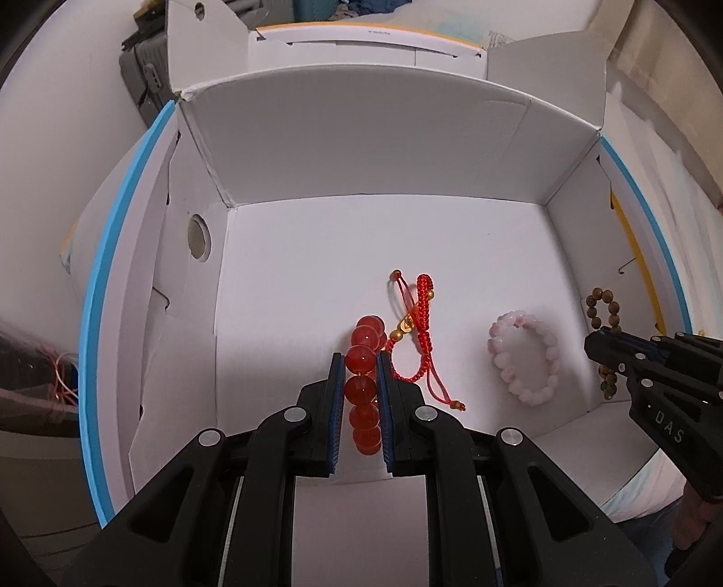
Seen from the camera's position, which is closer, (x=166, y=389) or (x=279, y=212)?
(x=166, y=389)

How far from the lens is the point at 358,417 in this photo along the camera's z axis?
0.112 metres

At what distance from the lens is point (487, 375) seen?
0.183 meters

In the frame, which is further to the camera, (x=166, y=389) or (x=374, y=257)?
(x=374, y=257)

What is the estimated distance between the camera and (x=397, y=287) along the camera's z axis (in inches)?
8.00

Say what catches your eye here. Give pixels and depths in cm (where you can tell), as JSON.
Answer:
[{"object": "red cord bracelet", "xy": [423, 334]}, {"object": "pink bead bracelet", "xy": [527, 361]}, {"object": "red bead bracelet", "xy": [363, 389]}, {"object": "white box", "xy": [384, 149], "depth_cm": 18.5}, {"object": "wooden bracelet", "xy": [603, 307]}]

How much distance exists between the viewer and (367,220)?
0.729 feet

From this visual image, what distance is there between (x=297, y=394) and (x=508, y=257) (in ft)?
0.677

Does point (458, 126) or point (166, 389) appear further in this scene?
point (458, 126)

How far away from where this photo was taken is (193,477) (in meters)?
0.045

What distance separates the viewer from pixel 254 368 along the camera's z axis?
0.177 meters

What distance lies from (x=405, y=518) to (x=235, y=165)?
28.1cm

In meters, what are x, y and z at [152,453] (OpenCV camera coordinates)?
(-0.094, 0.072, 0.084)

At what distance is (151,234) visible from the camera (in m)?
0.104

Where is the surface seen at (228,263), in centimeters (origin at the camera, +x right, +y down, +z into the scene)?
(-10.4, -2.7, 20.2)

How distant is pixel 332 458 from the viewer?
62 mm

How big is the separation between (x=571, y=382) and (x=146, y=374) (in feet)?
0.985

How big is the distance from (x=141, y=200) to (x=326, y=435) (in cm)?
12.7
